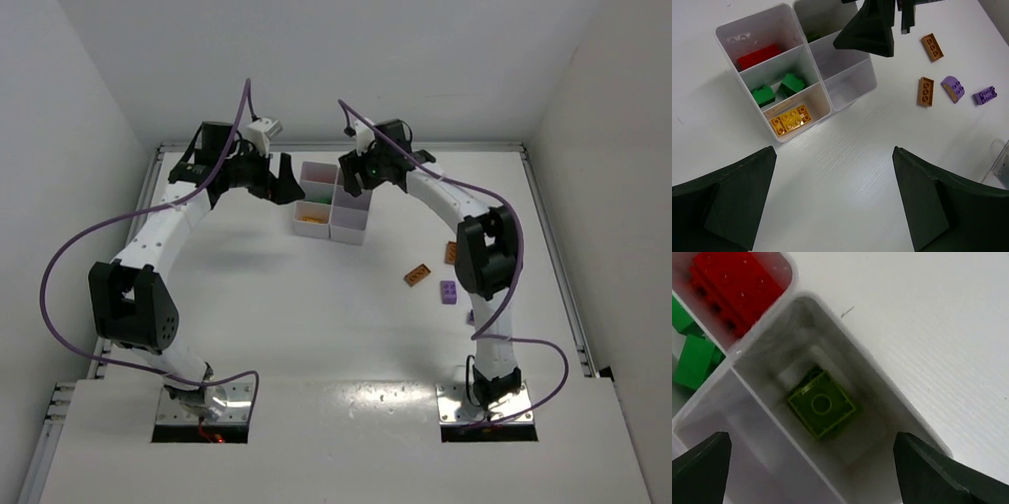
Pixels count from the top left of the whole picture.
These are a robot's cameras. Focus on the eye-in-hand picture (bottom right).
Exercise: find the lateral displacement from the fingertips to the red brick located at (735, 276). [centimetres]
4.9 centimetres left
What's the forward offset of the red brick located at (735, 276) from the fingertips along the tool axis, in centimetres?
12.2 centimetres
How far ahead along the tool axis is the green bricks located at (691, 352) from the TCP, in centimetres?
8.1 centimetres
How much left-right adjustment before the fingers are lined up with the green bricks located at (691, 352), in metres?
0.076 metres left
